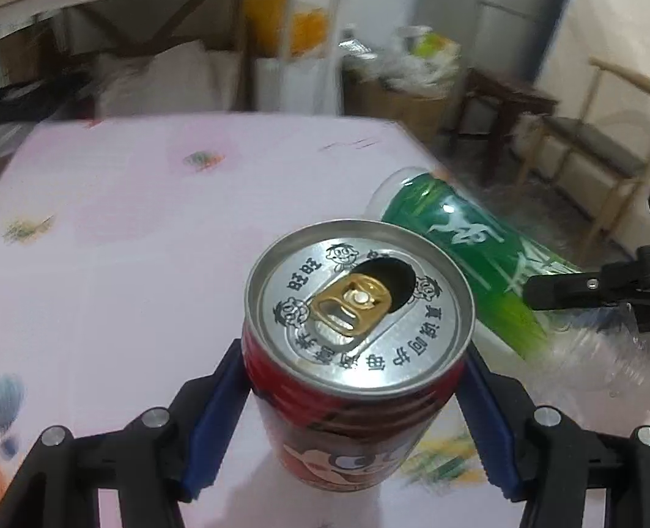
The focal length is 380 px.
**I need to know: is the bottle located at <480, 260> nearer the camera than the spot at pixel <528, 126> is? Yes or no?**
yes

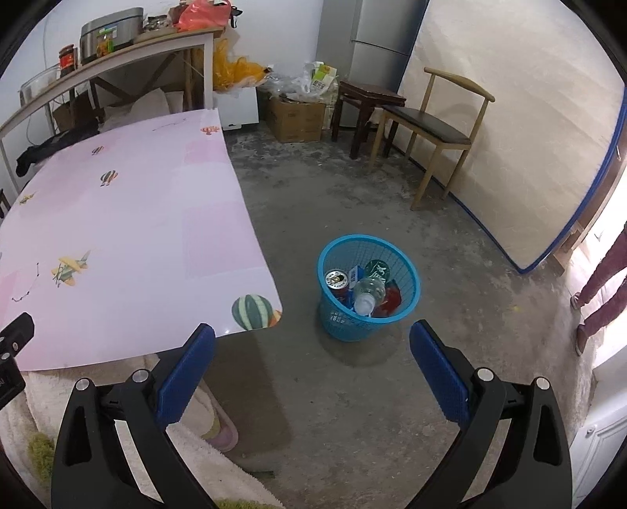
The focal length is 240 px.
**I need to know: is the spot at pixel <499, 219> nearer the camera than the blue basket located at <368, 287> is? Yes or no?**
no

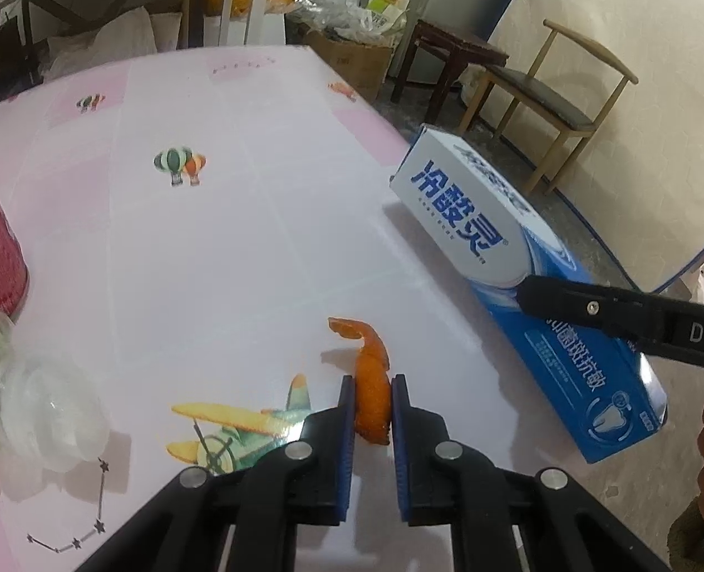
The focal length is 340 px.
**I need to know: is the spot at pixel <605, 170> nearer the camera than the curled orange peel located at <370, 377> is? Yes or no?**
no

